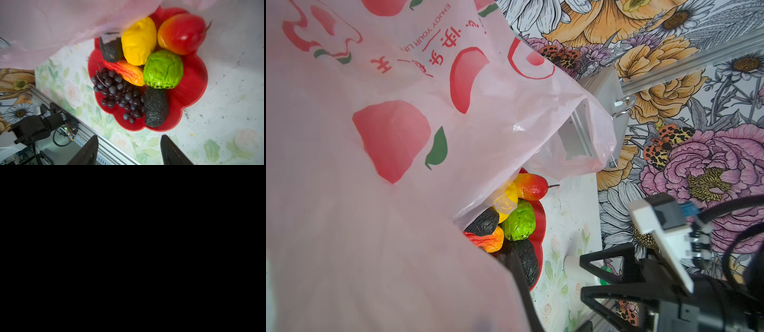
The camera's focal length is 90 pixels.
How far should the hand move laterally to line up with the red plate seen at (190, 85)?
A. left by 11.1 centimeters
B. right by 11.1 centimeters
B

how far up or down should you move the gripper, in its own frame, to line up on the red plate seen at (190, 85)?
up by 1.5 centimeters

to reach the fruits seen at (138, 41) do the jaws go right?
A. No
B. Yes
B

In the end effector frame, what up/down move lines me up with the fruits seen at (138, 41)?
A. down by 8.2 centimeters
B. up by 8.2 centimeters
B

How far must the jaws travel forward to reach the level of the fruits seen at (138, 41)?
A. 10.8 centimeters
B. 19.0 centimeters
A

